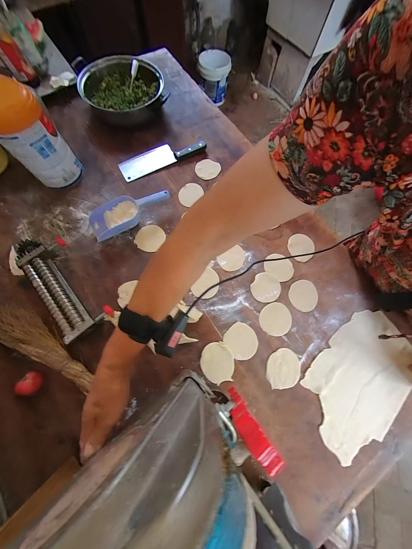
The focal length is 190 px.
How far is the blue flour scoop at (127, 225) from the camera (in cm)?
51.8
